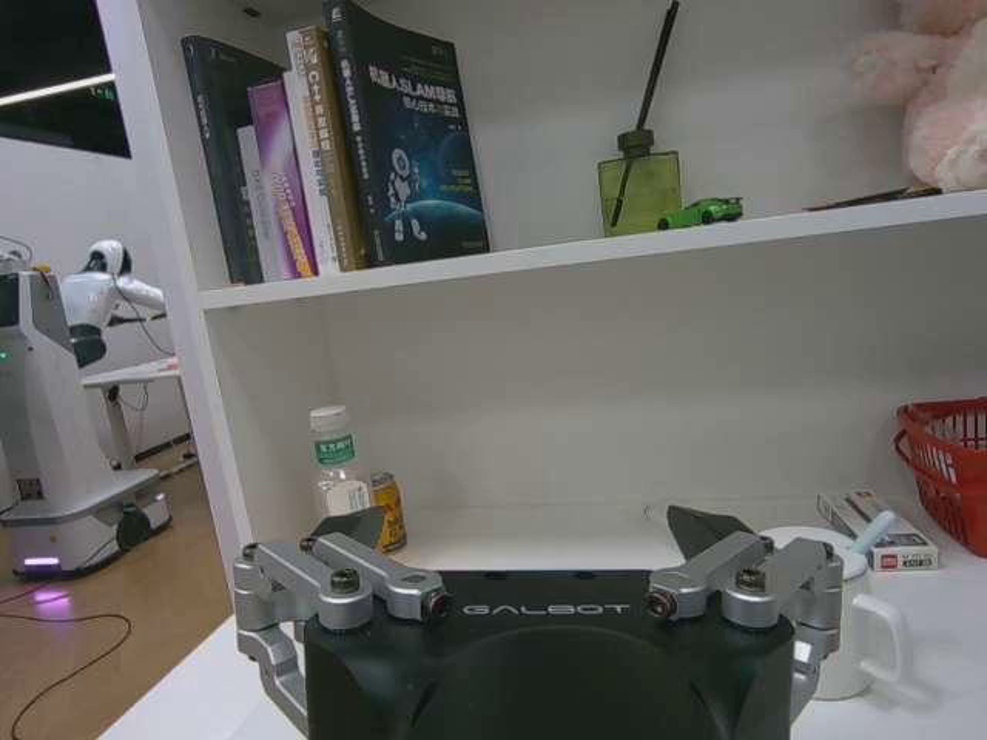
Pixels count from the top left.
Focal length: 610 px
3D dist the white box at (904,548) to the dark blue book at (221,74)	83.5 cm
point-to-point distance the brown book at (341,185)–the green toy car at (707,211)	34.8 cm
